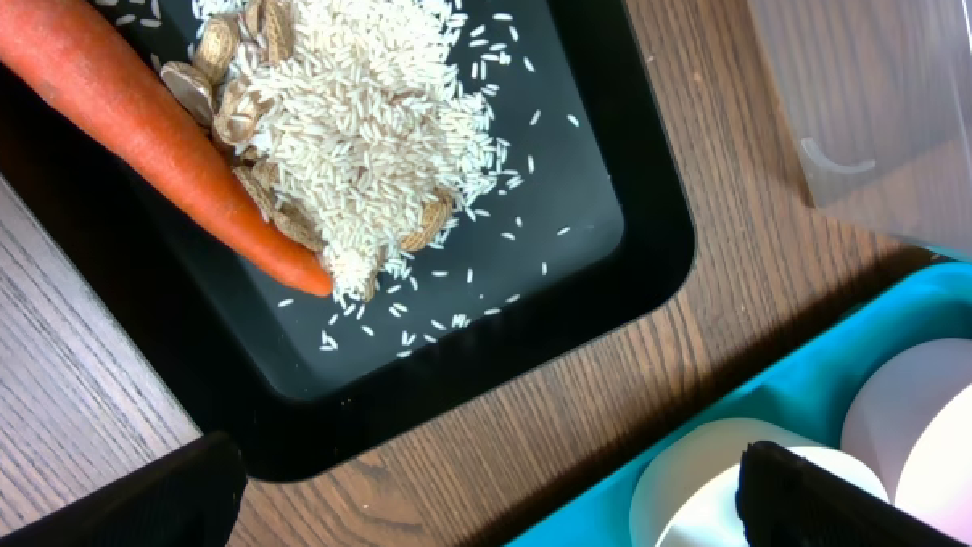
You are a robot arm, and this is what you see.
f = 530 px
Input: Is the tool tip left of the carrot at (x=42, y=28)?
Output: No
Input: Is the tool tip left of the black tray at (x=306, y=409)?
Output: No
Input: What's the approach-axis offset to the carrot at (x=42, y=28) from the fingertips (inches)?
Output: 3.5 in
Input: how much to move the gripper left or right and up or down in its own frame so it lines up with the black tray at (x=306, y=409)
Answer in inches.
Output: Left by 3.1 in; down by 2.9 in
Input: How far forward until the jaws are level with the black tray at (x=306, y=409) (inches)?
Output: 4.0 in
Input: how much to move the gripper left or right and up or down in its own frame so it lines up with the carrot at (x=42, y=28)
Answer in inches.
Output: Left by 5.0 in; up by 2.8 in
